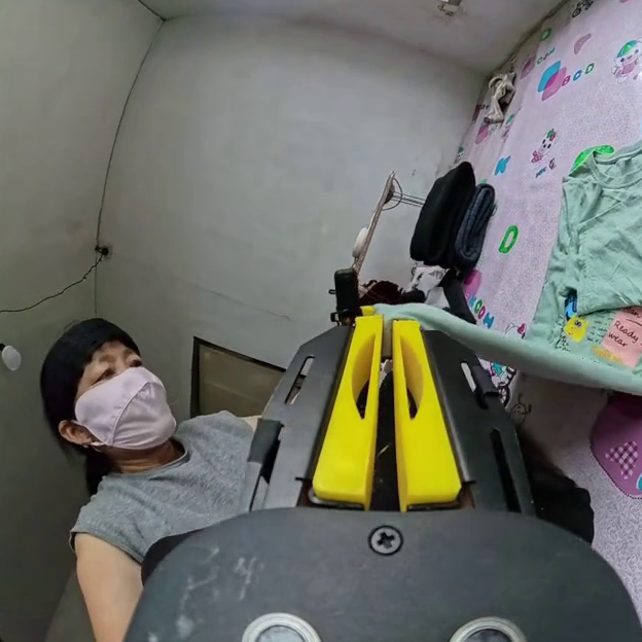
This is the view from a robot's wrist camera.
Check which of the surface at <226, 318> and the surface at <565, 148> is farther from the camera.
The surface at <226, 318>
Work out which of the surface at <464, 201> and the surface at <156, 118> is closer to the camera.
The surface at <464, 201>
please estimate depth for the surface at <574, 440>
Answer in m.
0.45 m
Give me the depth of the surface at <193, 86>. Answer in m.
2.43 m
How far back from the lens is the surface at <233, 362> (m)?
3.44 m
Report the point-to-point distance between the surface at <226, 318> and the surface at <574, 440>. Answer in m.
3.33 m
